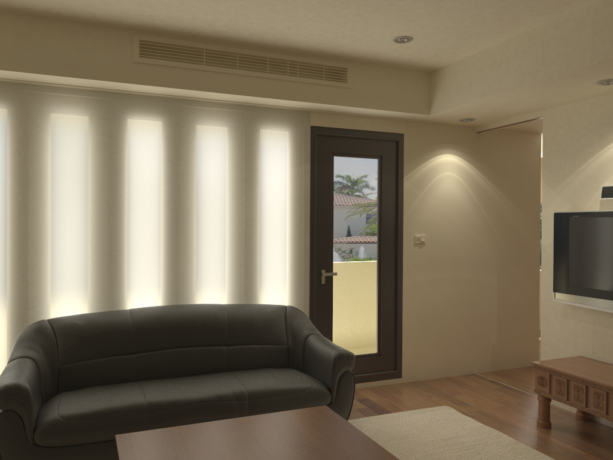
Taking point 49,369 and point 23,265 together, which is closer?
point 49,369

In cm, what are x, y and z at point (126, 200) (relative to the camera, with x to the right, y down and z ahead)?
(-143, -23, 421)

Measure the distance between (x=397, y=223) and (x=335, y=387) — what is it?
198cm

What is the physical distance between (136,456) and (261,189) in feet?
8.61

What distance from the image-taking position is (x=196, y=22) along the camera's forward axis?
3790 millimetres

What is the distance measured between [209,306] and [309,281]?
40.9 inches

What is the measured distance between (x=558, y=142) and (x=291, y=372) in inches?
118

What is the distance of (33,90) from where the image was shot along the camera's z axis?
3943mm

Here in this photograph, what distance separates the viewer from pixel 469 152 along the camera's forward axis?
18.2 ft

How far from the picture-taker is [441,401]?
472 centimetres

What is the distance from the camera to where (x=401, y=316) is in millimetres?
5253

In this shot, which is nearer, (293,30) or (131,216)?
(293,30)

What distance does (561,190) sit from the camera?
4.57m

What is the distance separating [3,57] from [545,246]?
453 cm

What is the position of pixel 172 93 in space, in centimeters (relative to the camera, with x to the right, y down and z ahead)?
(-106, -109, 421)

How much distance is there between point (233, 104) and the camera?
4.54 m

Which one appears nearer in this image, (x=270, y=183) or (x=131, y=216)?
(x=131, y=216)

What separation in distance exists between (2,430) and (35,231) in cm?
151

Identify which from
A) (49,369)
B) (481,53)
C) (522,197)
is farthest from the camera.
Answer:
(522,197)

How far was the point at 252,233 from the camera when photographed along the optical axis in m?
4.62

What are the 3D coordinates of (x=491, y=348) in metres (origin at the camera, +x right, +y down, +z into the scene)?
(1.99, 1.27, 5.71)

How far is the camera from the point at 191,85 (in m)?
4.12

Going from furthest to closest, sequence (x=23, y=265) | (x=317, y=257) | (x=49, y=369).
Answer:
1. (x=317, y=257)
2. (x=23, y=265)
3. (x=49, y=369)
